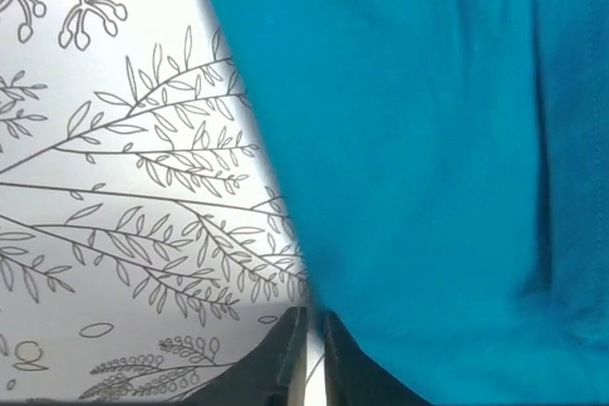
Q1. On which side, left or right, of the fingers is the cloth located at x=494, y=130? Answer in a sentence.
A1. Compared with the jaws, the cloth is off to the right.

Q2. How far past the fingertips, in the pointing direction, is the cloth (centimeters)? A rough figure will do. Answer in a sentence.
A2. Along where the gripper points, the separation between its tips and the cloth is 5cm.

